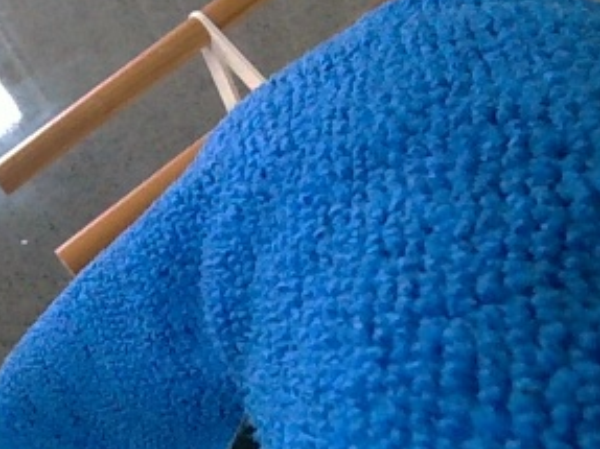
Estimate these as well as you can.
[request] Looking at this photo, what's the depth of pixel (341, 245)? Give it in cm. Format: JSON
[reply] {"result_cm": 7.5}
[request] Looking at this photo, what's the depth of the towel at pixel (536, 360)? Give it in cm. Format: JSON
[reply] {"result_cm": 6.2}
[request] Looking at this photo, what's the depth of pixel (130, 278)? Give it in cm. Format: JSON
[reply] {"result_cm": 11.0}
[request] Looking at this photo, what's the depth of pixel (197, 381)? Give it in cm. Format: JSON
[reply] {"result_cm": 10.6}
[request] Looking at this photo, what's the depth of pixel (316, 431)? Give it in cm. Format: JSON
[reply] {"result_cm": 6.7}
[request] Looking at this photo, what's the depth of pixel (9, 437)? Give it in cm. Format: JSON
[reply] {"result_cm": 13.1}
